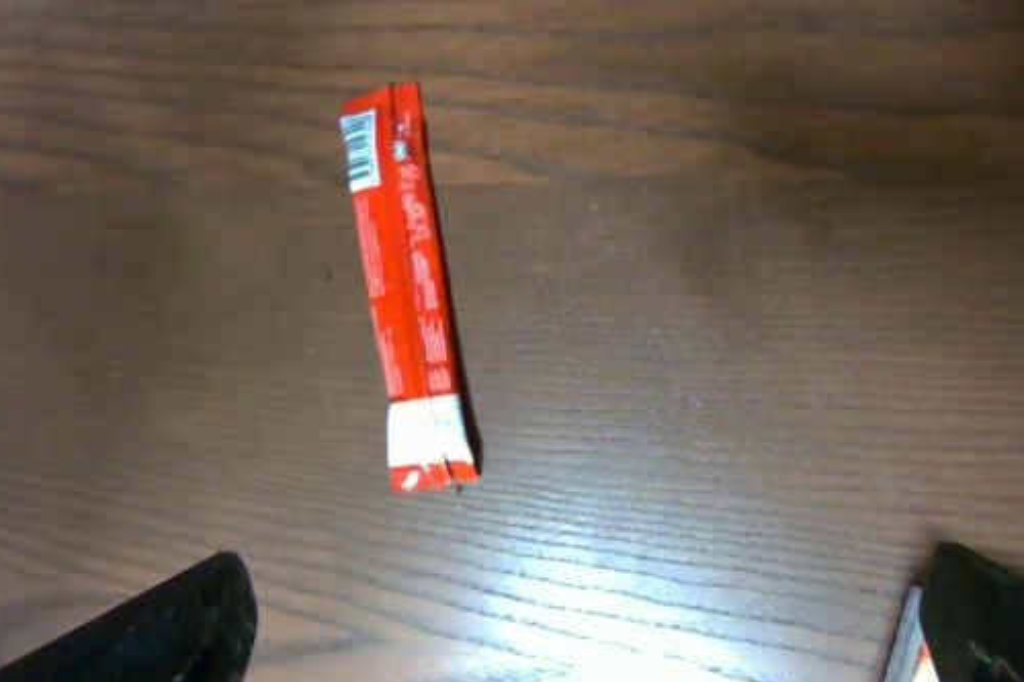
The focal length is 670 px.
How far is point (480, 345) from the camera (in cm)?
25.2
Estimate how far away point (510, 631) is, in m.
0.249
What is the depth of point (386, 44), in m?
0.262
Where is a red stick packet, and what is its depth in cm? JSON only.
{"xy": [429, 449], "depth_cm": 25.5}
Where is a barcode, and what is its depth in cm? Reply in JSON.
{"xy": [357, 123], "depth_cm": 26.0}
